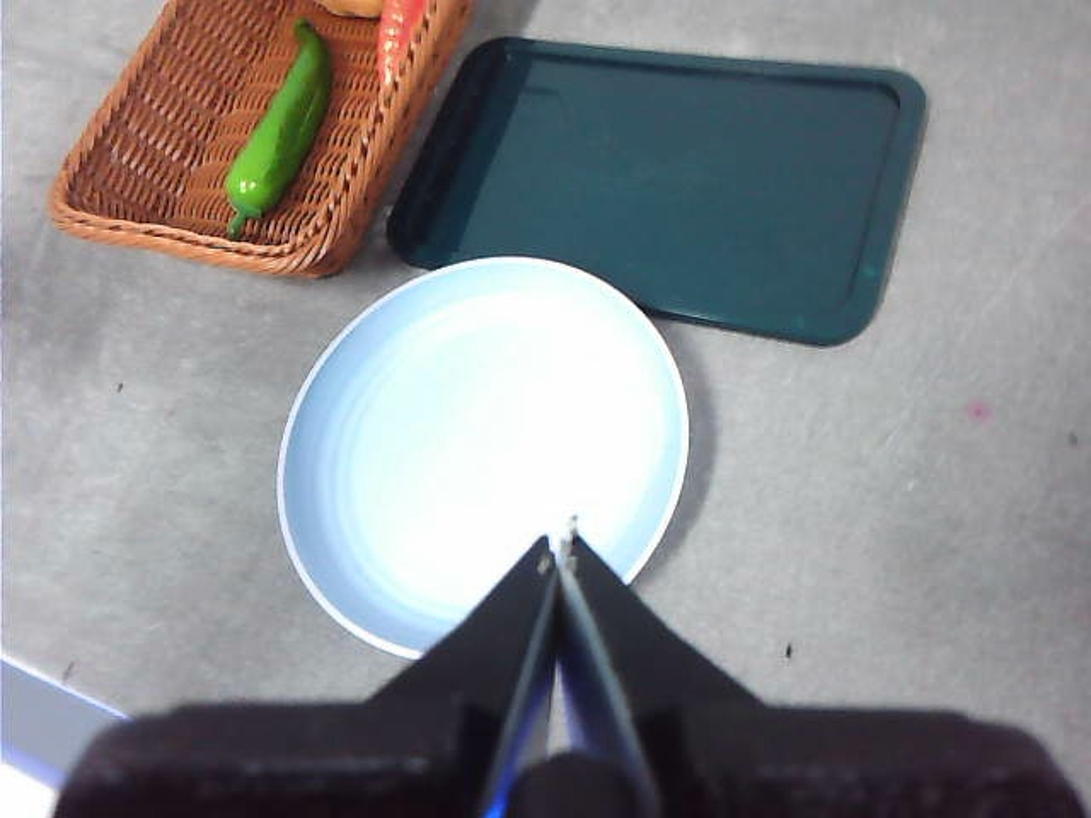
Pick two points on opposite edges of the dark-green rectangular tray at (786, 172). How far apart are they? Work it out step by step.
Real size ≈ 26.8 cm
Opposite edges: (433, 124), (901, 218)
Size in pixels = √((901 − 433)² + (218 − 124)²) = 477 px
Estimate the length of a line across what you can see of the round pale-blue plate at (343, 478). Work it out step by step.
Real size ≈ 19.8 cm
Opposite edges: (280, 516), (678, 374)
Size in pixels = √((678 − 280)² + (516 − 374)²) = 423 px
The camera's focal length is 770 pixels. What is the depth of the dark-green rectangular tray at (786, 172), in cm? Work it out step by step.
Depth = focal length × real size ÷ size in pixels = 770 × 26.8 ÷ 477 = 43.3 cm
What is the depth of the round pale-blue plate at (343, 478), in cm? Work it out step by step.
Depth = focal length × real size ÷ size in pixels = 770 × 19.8 ÷ 423 = 36.0 cm
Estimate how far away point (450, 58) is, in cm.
48.4
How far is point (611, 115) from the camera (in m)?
0.441
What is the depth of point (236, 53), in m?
0.507
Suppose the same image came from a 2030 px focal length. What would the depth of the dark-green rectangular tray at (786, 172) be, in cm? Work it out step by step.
Depth = focal length × real size ÷ size in pixels = 2030 × 26.8 ÷ 477 = 114.1 cm
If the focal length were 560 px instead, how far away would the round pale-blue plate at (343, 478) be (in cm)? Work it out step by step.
Depth = focal length × real size ÷ size in pixels = 560 × 19.8 ÷ 423 = 26.2 cm
